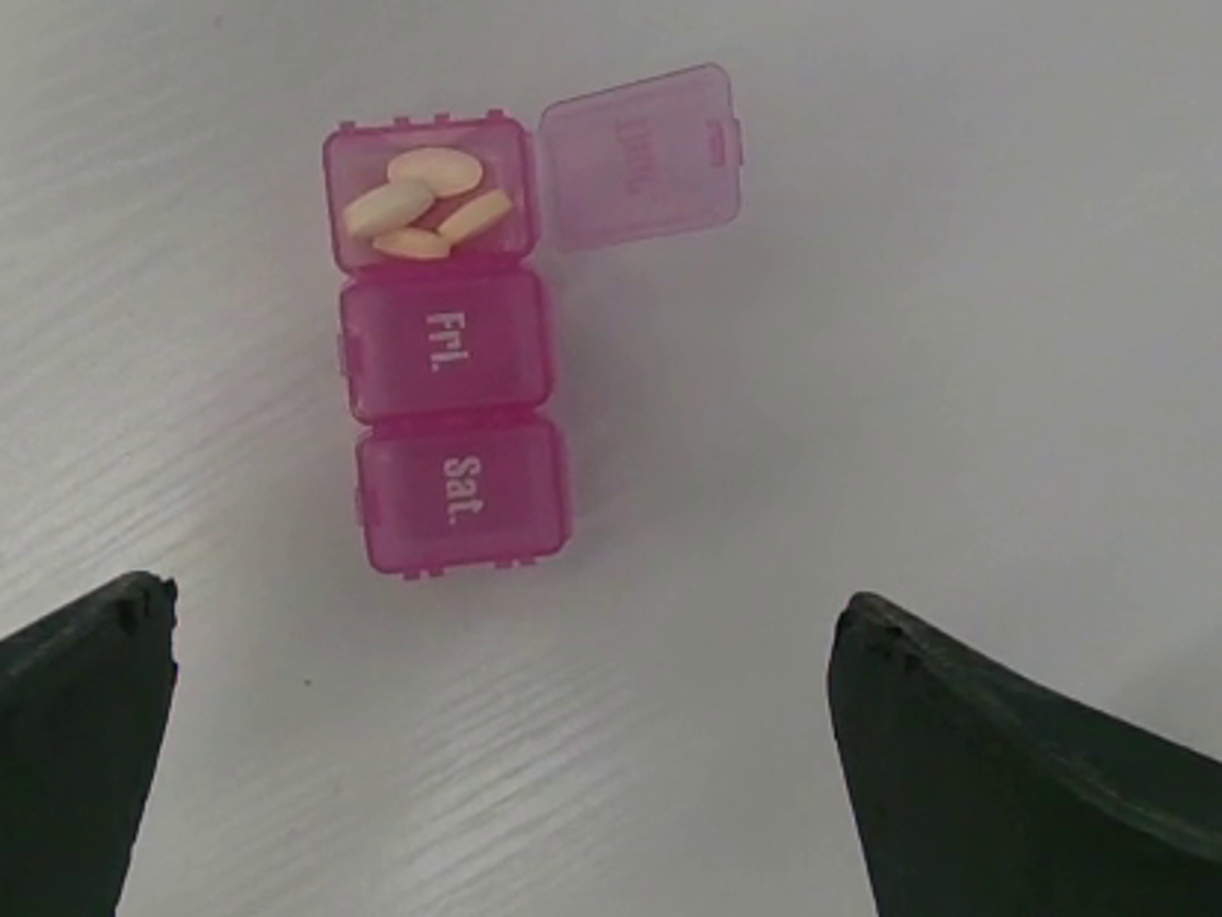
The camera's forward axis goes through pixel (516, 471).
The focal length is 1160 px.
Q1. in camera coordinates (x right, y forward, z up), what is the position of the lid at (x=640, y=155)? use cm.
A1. 2.2, 20.6, 5.6

